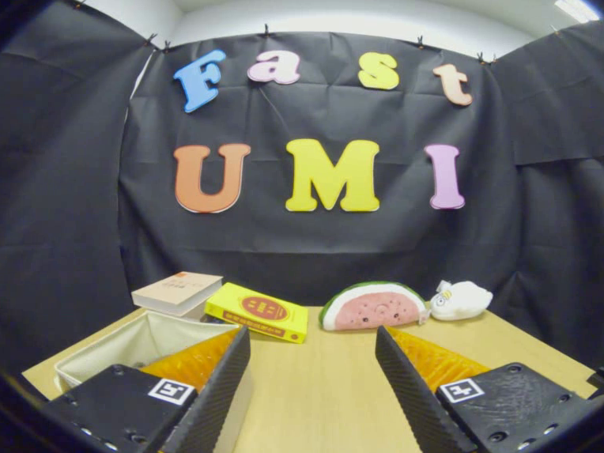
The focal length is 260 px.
Please report the distance between the lens and the spot at (179, 108). Round it.
Answer:
95 centimetres
Please give distance of the spot at (186, 88) from the spot at (269, 287). Round it.
Answer:
109 centimetres
Find the distance between the spot at (272, 140) and the camera. Round it.
Answer:
94 centimetres
What's the camera depth reading for the spot at (372, 195)? Round it.
Answer:
93 centimetres
What distance separates the spot at (256, 205) from the camera? Round it.
Answer:
94 centimetres
